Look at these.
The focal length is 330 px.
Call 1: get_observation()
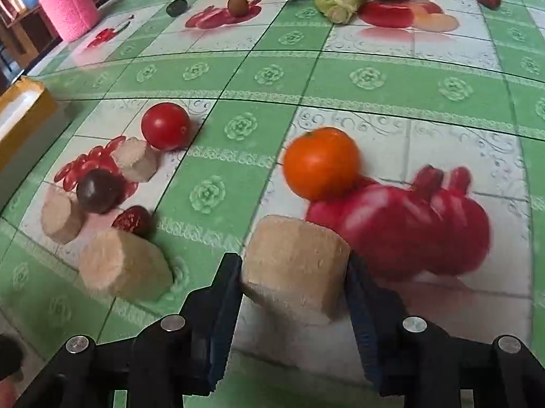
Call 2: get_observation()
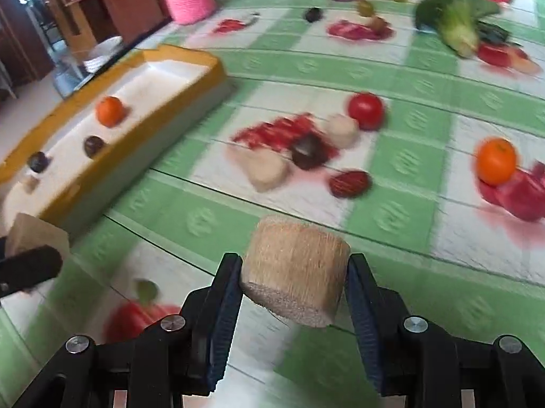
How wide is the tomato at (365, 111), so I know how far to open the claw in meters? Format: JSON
{"result_m": 0.031}
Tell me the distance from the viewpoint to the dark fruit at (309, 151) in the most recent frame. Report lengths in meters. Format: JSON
{"result_m": 0.233}
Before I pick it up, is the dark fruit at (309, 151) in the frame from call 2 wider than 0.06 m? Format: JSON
{"result": false}
